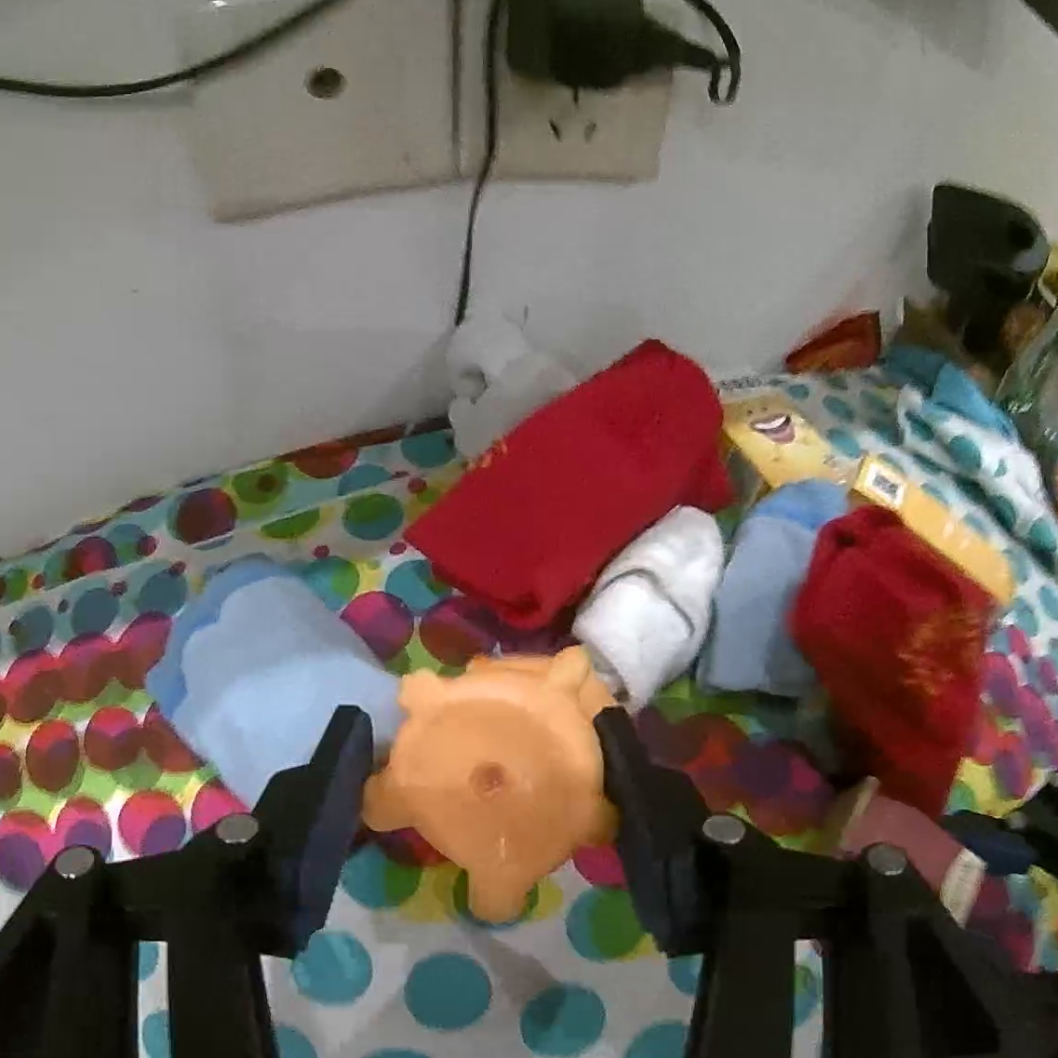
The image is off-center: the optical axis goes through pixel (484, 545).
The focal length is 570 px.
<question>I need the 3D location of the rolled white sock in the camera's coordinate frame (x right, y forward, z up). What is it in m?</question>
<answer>(0.055, 0.167, -0.009)</answer>
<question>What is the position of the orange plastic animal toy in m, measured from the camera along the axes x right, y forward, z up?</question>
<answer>(0.002, 0.105, -0.043)</answer>
